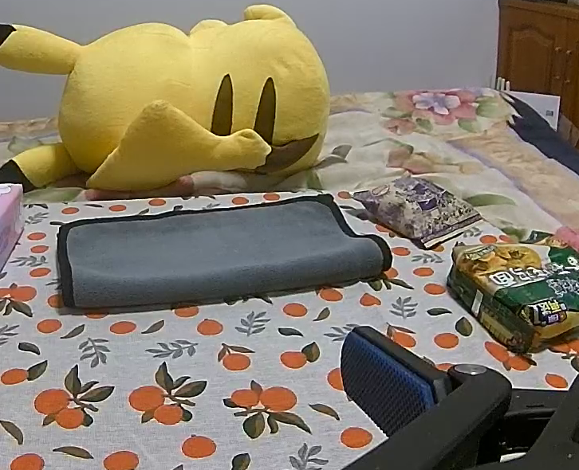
Between the purple packet seen at (419, 206) and the orange-print cloth seen at (152, 409), the one that comes first in depth is the orange-print cloth.
Relative to the camera, the surface at (241, 199) sits at a depth of 72.8 cm.
Seen from the camera, of the grey towel seen at (216, 254) and the green packet seen at (535, 290) the further one is the grey towel.
Along the camera's viewing axis, the surface at (487, 172) is 90.5 cm out.
The surface at (307, 354) appears at a camera distance of 44.7 cm.
